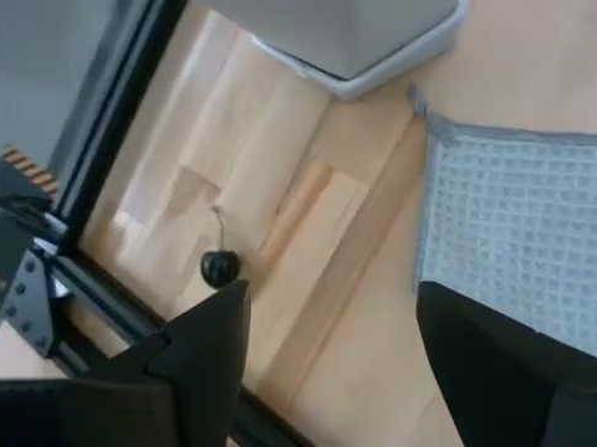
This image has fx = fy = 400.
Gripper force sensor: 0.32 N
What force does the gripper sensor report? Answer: 0.32 N
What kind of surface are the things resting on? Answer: A light wooden tabletop
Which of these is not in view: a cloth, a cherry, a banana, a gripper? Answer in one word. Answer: Banana
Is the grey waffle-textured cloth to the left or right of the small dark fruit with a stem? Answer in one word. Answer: Right
Which of the two, point column 546, row 77 or the dark cherry seen at column 222, row 268, is further from the camera? Answer: dark cherry seen at column 222, row 268
At what distance from the camera does point column 51, row 354 appear in cm? Answer: 29.5
